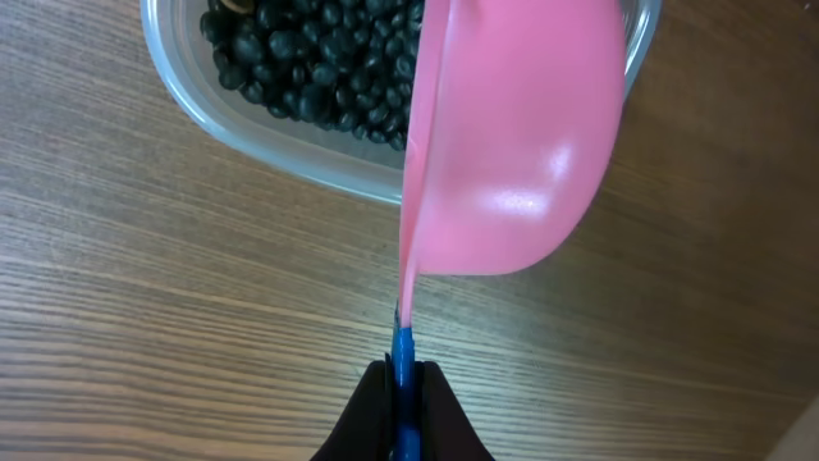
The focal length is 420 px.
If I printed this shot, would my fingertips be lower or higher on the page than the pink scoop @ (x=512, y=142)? lower
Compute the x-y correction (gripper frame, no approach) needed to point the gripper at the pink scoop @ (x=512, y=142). right 22 millimetres, up 52 millimetres
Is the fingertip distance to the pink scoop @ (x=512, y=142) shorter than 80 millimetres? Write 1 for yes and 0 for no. 1
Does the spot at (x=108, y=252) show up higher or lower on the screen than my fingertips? higher
